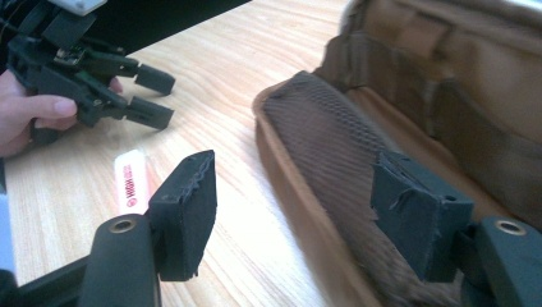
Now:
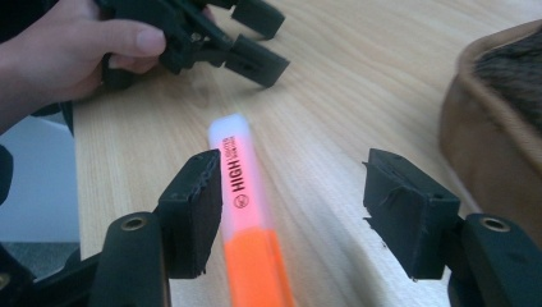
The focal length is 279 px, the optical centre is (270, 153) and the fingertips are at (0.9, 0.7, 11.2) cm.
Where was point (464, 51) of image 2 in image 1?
[258, 96]
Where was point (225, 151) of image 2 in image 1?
[124, 174]
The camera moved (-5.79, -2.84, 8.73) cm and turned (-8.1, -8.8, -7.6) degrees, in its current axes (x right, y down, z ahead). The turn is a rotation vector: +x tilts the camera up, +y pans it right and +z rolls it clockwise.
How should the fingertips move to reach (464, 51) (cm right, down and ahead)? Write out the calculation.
Match in image 1: (258, 96)
Lens distortion: small
Without the rotation = (258, 96) rotated by (8.1, 8.8, 7.6) degrees = (312, 55)
Shift in x = 312 - 464 = -152 px
Pixels from centre = 312 - 270 = 42 px
Depth = (focal length × move right - pixels from centre × move ahead) / shift = (279 × (-5.79) - 42 × 8.73) / (-152) = (-1615.41 - 366.66) / (-152) = -1982.07 / (-152) = 13.0 cm
Right of the camera = (x - centre x) × depth / focal length = (464 - 270) × 13.0 / 279 = 9.0 cm
Down from the camera = (y - centre y) × depth / focal length = (51 - 153) × 13.0 / 279 = -4.8 cm
Offset = (right, down, depth) - fingertips = (9.0, -4.8, 13.0) - (0.9, 0.7, 11.2) = (8.1, -5.5, 1.8) cm
If I closed now, would that point be between the fingertips? no
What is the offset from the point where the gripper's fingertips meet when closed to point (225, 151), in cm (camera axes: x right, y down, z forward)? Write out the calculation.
Match in image 1: (124, 174)
Lens distortion: small
Without the rotation = (124, 174) rotated by (8.1, 8.8, 7.6) degrees = (176, 119)
Shift in x = 176 - 225 = -49 px
Pixels from centre = 176 - 270 = -94 px
Depth = (focal length × move right - pixels from centre × move ahead) / shift = (279 × (-5.79) - (-94) × 8.73) / (-49) = (-1615.41 - (-820.62)) / (-49) = -794.79 / (-49) = 16.2 cm
Right of the camera = (x - centre x) × depth / focal length = (225 - 270) × 16.2 / 279 = -2.6 cm
Down from the camera = (y - centre y) × depth / focal length = (151 - 153) × 16.2 / 279 = -0.1 cm
Offset = (right, down, depth) - fingertips = (-2.6, -0.1, 16.2) - (0.9, 0.7, 11.2) = (-3.5, -0.8, 5.0) cm
If I closed now, would that point be between the fingertips? no
